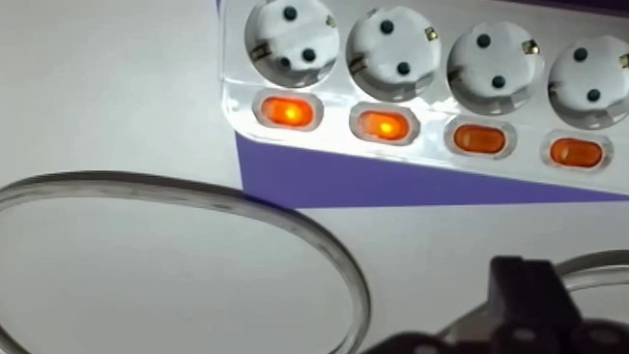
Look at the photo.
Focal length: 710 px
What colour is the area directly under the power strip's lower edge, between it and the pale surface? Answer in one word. Purple
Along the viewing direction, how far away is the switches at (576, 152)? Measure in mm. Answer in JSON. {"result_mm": 294}
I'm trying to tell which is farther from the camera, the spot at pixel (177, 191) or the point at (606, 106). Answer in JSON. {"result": "spot at pixel (177, 191)"}
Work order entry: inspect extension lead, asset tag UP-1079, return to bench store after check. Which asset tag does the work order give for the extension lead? UP-1079
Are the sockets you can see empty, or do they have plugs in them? Empty, no plugs inserted
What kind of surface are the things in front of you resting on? They are on a flat, pale surface with a purple area.
